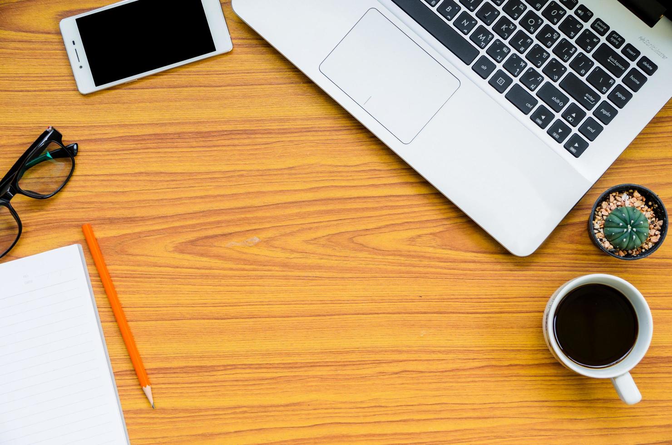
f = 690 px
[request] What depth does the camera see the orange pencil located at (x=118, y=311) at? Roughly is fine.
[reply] 61 cm
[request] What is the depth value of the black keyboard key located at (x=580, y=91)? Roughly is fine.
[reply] 58 cm
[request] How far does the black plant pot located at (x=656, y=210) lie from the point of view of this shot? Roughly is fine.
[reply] 59 cm
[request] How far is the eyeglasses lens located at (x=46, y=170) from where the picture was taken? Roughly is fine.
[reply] 63 cm
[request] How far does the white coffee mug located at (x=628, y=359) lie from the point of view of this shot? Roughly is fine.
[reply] 57 cm
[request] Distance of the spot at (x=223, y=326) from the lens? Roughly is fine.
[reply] 62 cm
